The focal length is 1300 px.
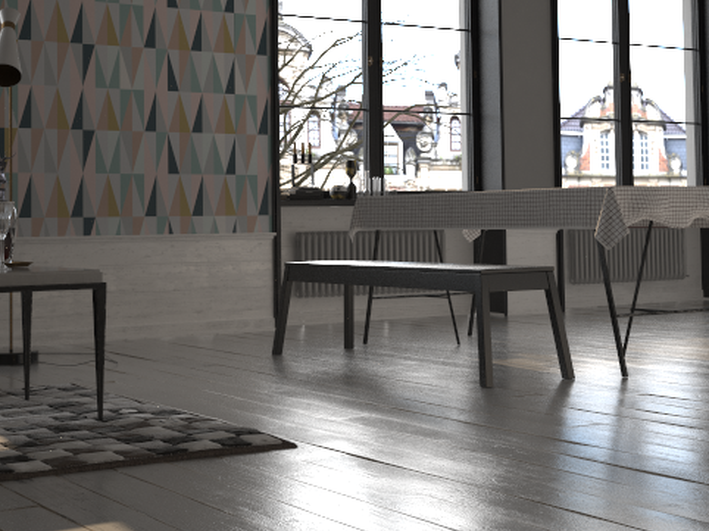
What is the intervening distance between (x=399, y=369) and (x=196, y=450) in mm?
2189

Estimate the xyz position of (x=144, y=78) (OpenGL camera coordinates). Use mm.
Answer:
(-1216, 1083, -7461)

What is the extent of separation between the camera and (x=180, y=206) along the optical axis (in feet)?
25.0

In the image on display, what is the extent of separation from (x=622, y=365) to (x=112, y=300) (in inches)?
125

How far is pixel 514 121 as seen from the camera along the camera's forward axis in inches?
354

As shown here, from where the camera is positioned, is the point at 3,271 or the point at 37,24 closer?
the point at 3,271

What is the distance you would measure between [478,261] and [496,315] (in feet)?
5.79

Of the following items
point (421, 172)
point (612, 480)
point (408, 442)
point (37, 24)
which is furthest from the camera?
point (421, 172)

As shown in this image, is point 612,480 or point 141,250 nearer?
point 612,480

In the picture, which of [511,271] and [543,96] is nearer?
[511,271]

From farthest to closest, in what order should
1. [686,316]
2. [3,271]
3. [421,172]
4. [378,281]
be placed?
[421,172], [686,316], [378,281], [3,271]

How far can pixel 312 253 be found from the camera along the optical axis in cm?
837

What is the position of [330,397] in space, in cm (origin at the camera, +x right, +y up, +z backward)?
(-9, -49, -489)

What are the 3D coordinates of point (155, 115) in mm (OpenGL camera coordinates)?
(-1160, 872, -7502)

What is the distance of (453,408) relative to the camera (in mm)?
4594

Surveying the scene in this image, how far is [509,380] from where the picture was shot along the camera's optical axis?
17.6 ft

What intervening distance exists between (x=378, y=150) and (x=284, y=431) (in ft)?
15.4

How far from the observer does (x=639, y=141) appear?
5296 cm

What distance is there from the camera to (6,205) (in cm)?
433

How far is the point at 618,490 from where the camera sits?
3.19m

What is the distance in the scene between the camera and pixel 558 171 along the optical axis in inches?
362

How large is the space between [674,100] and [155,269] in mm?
49215

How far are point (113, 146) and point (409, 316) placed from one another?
2.51 meters
